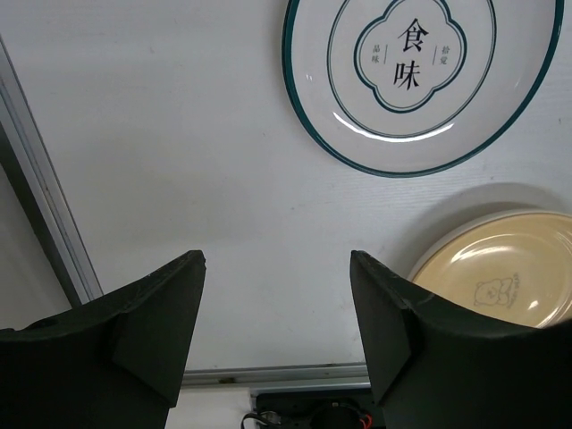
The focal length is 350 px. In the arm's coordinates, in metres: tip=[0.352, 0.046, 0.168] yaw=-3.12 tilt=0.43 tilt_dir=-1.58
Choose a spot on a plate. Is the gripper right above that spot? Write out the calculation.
Plate: pixel (404, 87)
Where the gripper would land: (279, 156)
Gap right in the picture ~ 0.094 m
Gap up in the picture ~ 0.053 m
Picture right, in the arm's axes = (cos(yaw), sin(yaw)) = (cos(-3.12), sin(-3.12)) = (-1.000, -0.022)
Picture up, in the arm's axes = (-sin(yaw), cos(yaw)) = (0.022, -1.000)
Move = gap right * picture right + gap up * picture up = 0.094 * (-1.000, -0.022) + 0.053 * (0.022, -1.000) = (-0.093, -0.055) m
New position = tip + move = (0.352, 0.046) + (-0.093, -0.055) = (0.259, -0.009) m
Distance to move = sqrt((-0.093)**2 + (-0.055)**2) = 0.108 m
Lined up (within 0.02 m)? 0.108 >= 0.02, so no
